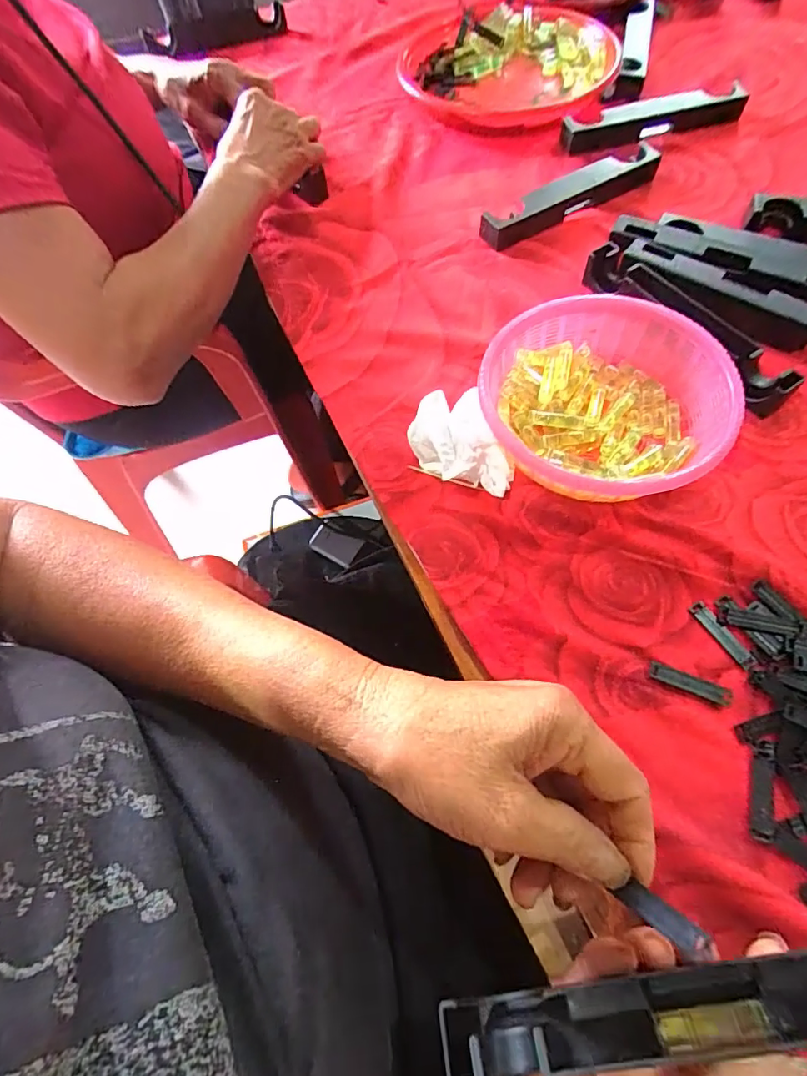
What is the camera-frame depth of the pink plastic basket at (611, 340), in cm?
36.6
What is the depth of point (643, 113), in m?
0.53
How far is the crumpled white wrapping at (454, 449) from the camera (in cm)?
35.2
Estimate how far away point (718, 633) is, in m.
0.31
